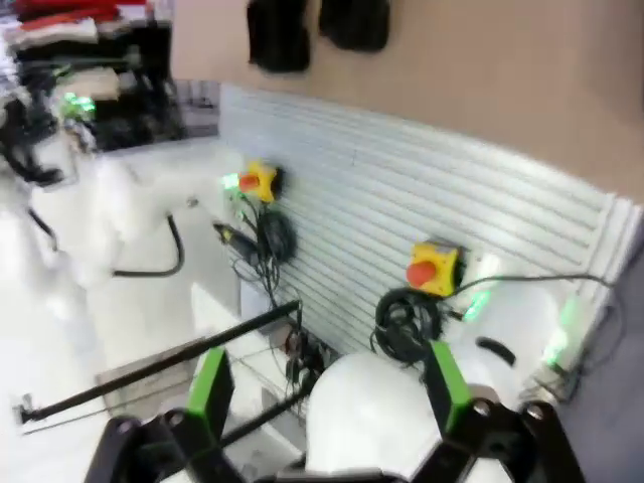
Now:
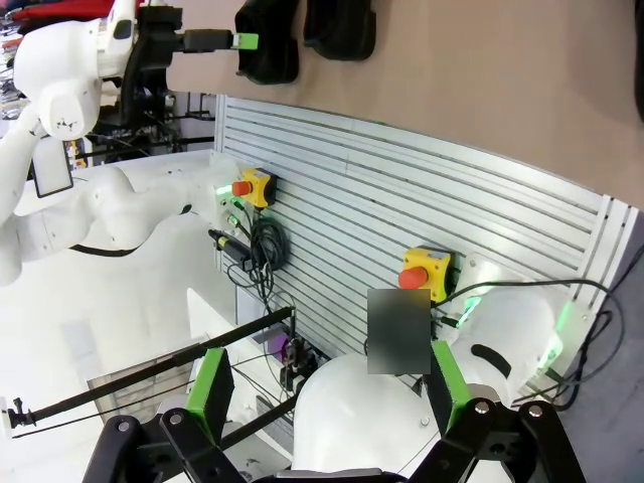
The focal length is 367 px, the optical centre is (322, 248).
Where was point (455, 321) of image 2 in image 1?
[461, 315]
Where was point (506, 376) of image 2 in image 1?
[511, 369]
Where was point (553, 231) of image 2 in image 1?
[558, 227]
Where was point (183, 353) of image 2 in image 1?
[189, 348]
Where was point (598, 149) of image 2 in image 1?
[603, 148]
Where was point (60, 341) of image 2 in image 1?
[64, 336]
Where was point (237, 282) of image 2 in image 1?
[243, 276]
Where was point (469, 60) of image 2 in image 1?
[478, 59]
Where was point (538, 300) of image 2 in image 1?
[543, 295]
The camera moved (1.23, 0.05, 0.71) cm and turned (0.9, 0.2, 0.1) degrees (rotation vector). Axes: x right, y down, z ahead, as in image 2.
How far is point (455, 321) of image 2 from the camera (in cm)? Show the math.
Same point in image 1: (461, 315)
Lens distortion: too large to triangulate
Depth by eye ≈ 58.1 cm
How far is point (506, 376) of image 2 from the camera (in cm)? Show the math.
Same point in image 1: (511, 369)
Lens distortion: too large to triangulate
Depth by eye ≈ 37.3 cm
